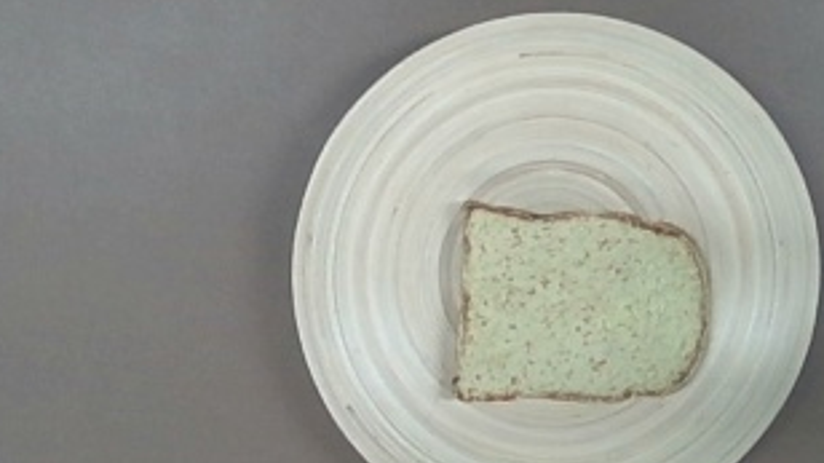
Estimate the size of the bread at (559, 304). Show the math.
Actual span ≈ 14.3 cm
Edge pixels: (462, 300), (708, 312)
Span in the image = √((708 − 462)² + (312 − 300)²) = 246 px
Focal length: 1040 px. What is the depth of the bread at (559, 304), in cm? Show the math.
Distance from the camera = focal length × actual span ÷ span in the image = 1040 × 14.3 ÷ 246 = 60.5 cm
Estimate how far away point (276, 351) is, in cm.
64.5
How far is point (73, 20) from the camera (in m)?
0.623
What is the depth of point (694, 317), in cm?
60.3
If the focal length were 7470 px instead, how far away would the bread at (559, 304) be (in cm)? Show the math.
Distance from the camera = focal length × actual span ÷ span in the image = 7470 × 14.3 ÷ 246 = 434.2 cm
